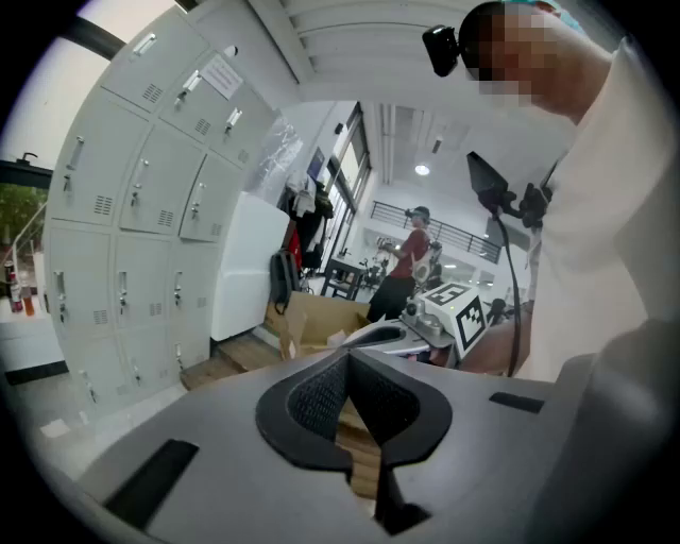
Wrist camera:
(1) Is point (270, 189) set back farther from the camera than point (363, 318)?
Solution: no
(2) Which of these two is further from the camera: point (440, 153), point (457, 146)? Reply in plain English.
Solution: It's point (440, 153).
(3) Is the separation between point (257, 276) and the camera under 0.6 m?
Solution: no
(4) What is the depth value of point (371, 168)? Reply in plain English.
Solution: Roughly 5.53 m.
(5) What's the camera's distance to point (262, 219)? Reply in plain English.
Solution: Approximately 1.03 m.
(6) Distance between point (270, 189) and point (457, 146) please
Reply in plain English.
Solution: About 5.22 m apart.
